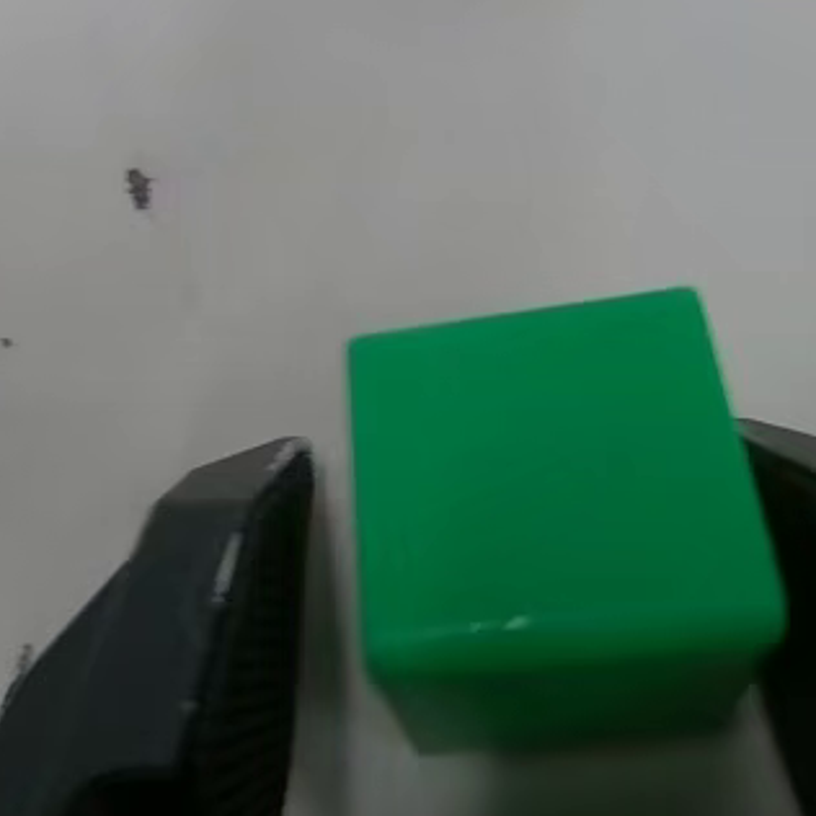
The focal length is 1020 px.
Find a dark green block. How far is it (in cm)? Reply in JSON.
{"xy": [551, 502], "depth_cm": 7.4}
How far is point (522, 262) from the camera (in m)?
0.11
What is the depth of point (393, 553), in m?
0.07
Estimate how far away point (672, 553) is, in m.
0.07
